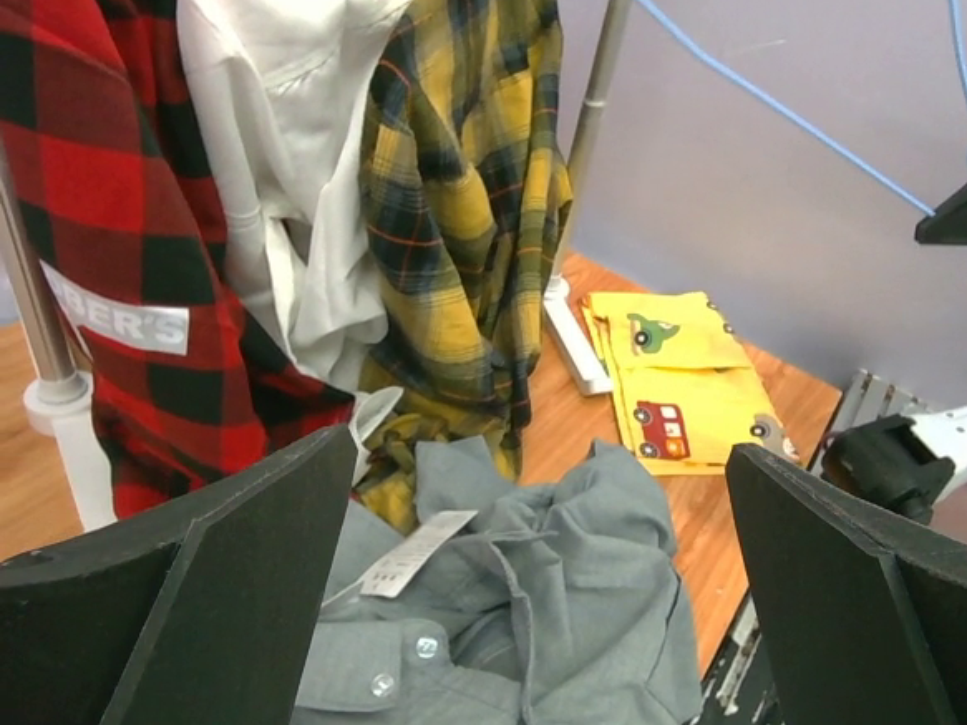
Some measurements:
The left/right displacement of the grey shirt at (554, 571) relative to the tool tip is 0.8 centimetres right.
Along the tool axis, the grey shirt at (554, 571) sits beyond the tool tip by 8.5 centimetres.
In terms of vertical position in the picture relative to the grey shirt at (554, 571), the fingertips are further up.
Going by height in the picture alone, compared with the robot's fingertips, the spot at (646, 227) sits higher.
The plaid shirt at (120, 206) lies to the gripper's left.
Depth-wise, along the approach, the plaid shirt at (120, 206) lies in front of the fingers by 15.6 centimetres.
